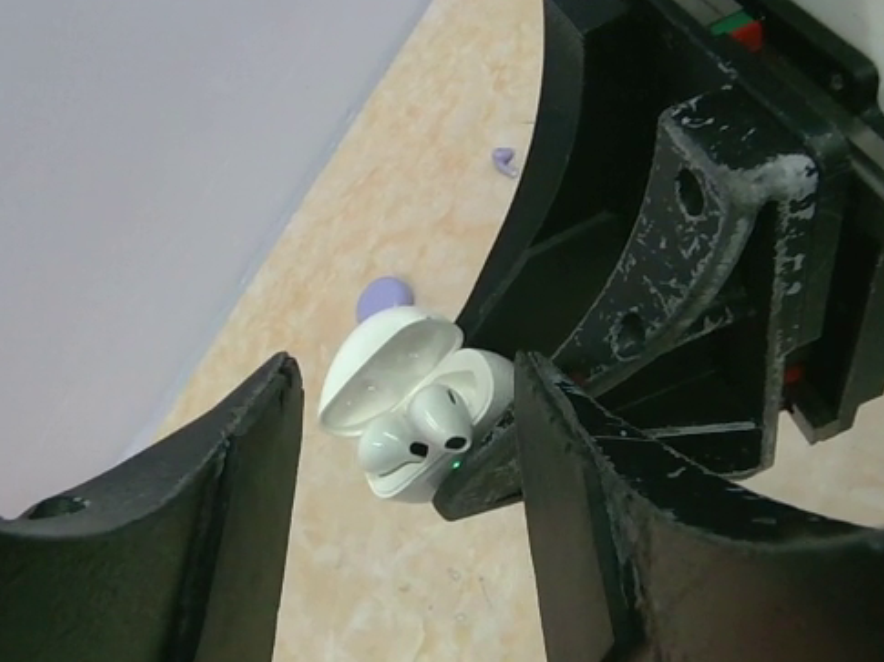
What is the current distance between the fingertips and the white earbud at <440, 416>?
2.1 cm

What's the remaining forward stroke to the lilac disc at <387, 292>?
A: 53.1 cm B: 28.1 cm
B

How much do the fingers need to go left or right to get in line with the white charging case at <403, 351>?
left by 0.2 cm

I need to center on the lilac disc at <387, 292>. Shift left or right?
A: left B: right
A

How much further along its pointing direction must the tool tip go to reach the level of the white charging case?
1.7 cm

